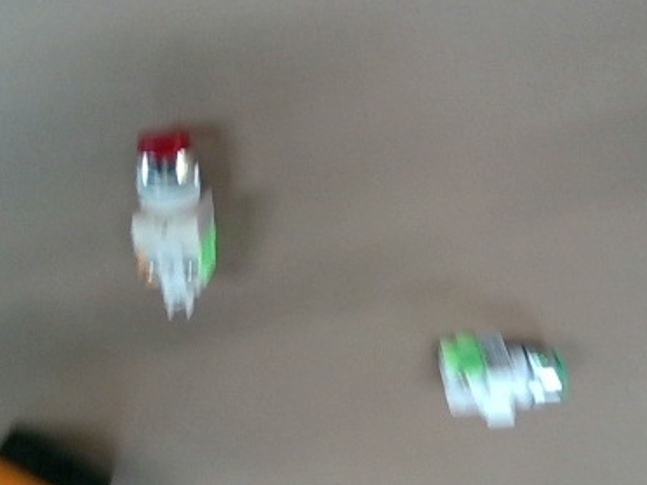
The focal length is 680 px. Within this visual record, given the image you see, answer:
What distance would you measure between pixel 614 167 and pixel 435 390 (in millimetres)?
157

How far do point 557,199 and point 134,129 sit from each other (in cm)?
20.7

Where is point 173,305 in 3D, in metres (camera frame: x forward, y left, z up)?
(0.329, 0.072, -0.031)

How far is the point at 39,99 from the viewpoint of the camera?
12.68 inches

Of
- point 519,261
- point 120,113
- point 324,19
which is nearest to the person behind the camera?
point 324,19

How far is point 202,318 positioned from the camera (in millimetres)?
371

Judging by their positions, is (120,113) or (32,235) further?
(32,235)

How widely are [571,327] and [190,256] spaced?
0.678ft

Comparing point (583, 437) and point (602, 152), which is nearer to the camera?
point (602, 152)

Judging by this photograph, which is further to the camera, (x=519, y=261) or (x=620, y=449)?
(x=620, y=449)

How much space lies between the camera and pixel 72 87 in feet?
1.046

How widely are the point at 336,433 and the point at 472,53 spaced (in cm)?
23.1

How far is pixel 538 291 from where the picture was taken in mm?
353

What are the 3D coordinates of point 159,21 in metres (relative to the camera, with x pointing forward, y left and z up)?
(0.304, 0.072, 0.097)

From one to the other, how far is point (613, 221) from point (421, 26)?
0.450ft

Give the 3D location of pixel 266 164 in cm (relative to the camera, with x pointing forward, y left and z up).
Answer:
(33.0, 2.7, 3.7)

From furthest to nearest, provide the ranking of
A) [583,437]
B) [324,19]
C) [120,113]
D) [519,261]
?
1. [583,437]
2. [519,261]
3. [120,113]
4. [324,19]

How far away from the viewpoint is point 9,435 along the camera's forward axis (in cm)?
40.2

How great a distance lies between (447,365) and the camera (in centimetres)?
34.8

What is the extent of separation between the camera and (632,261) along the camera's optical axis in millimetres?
342

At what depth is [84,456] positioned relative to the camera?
0.420 metres

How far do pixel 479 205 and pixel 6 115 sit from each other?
0.230 metres

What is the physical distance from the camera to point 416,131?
0.319 metres
